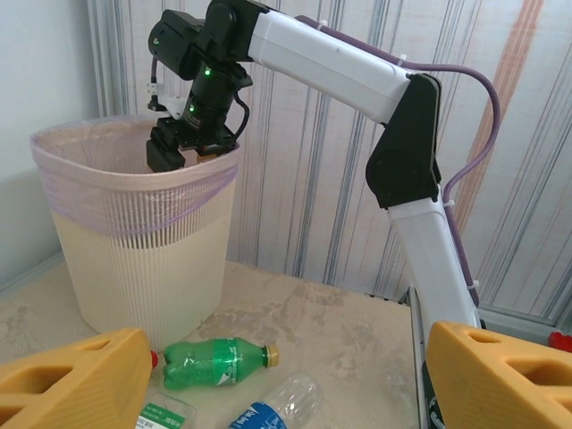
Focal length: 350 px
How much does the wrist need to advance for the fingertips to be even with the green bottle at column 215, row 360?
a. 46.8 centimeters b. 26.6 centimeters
b
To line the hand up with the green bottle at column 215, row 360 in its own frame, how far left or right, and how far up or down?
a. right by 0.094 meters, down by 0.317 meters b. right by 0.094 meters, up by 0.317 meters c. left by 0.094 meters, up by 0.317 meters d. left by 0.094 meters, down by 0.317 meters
d
